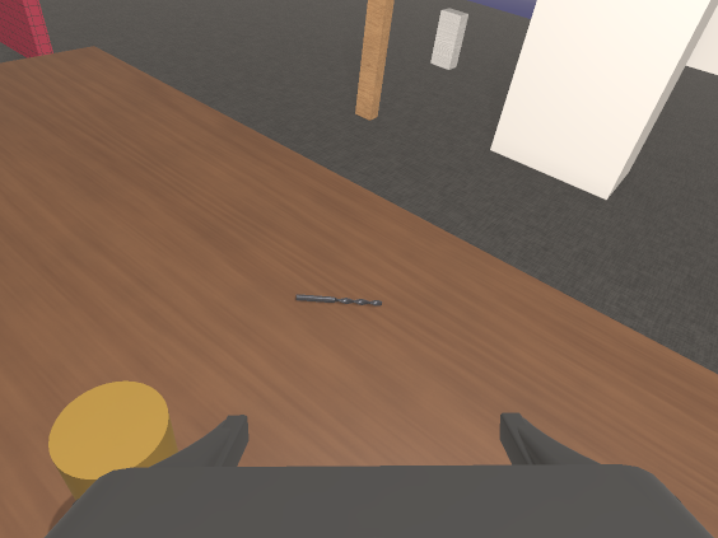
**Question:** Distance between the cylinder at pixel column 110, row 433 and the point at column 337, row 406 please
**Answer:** Estimated: 145 mm.

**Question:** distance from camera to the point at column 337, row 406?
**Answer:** The camera is 299 mm from the point at column 337, row 406.

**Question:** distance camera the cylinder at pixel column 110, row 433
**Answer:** Estimated at 177 mm.

